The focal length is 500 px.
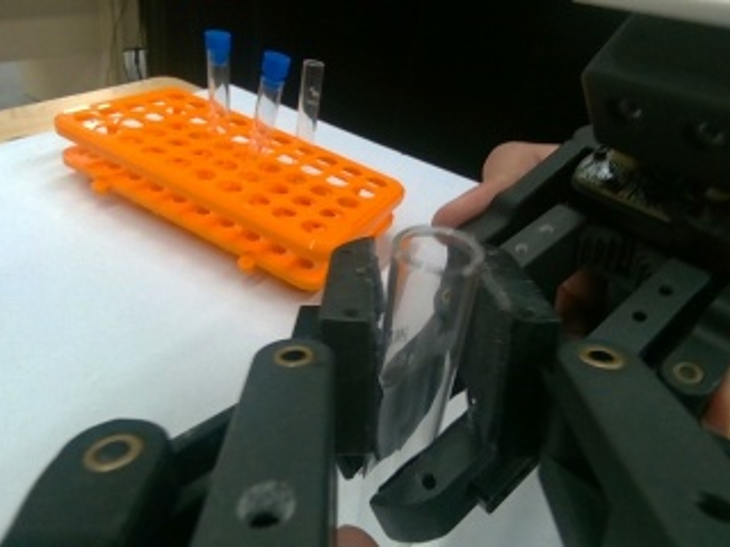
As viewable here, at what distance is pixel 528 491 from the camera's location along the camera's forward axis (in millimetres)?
250

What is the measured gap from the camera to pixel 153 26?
132.7cm

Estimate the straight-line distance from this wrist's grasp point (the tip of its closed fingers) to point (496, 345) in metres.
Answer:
0.03

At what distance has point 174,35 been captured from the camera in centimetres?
134.0

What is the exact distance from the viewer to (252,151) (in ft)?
1.23

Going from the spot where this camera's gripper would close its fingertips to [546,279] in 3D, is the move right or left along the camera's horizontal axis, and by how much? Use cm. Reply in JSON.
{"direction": "right", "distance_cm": 4.1}

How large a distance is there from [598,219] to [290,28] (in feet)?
4.16

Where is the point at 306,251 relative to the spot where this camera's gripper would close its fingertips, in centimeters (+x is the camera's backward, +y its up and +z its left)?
(-19.1, 1.5, 4.5)

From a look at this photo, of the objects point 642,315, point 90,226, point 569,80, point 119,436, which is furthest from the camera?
point 569,80

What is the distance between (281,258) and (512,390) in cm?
25.8

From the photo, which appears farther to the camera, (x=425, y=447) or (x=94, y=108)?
(x=94, y=108)

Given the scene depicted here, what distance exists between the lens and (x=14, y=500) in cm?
19.9

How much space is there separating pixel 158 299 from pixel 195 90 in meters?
0.42

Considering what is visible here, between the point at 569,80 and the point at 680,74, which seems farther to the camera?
the point at 569,80

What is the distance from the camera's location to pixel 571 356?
0.239ft

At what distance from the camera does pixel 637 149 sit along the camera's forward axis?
12.2 cm

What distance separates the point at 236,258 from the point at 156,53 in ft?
4.20

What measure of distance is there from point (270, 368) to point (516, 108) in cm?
104.7

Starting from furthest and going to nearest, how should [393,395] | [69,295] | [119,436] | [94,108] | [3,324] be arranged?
[94,108] > [69,295] > [3,324] > [393,395] > [119,436]

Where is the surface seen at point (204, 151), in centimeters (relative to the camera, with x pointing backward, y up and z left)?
(-36.5, 9.0, 11.9)

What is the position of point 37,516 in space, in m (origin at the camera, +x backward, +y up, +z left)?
(-0.049, -0.024, 0.033)

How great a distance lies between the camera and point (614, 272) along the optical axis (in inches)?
5.45

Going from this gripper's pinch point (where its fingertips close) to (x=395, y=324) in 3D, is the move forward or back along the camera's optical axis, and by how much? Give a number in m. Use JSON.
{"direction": "back", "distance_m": 0.025}

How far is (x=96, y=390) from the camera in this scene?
0.25 meters

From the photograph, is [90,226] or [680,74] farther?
[90,226]

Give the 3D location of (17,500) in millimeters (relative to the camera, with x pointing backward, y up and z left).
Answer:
(-199, -92, 141)

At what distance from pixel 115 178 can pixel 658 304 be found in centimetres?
36.4
